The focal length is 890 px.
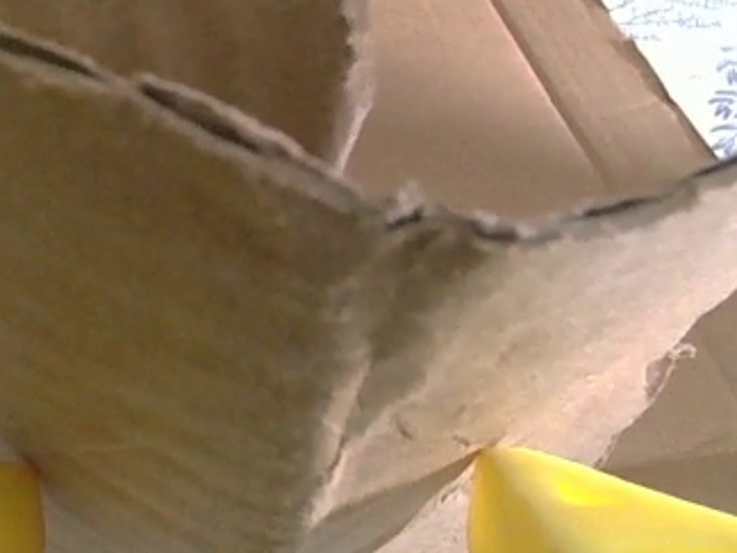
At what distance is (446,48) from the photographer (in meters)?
0.336

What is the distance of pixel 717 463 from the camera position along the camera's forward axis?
10.25 inches

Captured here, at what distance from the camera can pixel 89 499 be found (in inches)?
3.47

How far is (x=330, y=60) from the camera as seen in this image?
0.215ft

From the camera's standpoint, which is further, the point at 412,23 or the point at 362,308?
the point at 412,23

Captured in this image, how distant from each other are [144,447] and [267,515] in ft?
0.037

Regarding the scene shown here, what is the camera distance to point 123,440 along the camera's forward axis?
0.243 ft

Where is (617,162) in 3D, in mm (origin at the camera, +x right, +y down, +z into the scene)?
(88, -42, 330)

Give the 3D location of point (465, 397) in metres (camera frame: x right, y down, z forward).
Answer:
(0.007, 0.009, 0.072)

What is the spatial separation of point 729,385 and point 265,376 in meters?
0.247

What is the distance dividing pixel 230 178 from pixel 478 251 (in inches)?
0.57

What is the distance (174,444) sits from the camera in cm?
7.0

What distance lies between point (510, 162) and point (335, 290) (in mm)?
270

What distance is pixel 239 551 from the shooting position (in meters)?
0.081

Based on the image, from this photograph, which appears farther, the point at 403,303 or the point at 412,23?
the point at 412,23

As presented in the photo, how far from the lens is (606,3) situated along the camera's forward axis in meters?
0.397

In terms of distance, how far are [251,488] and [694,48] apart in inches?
14.83

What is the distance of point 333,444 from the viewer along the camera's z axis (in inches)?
2.54

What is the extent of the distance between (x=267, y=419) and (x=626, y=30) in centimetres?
36.5

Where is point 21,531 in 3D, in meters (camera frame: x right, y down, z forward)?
(-0.034, 0.025, 0.086)
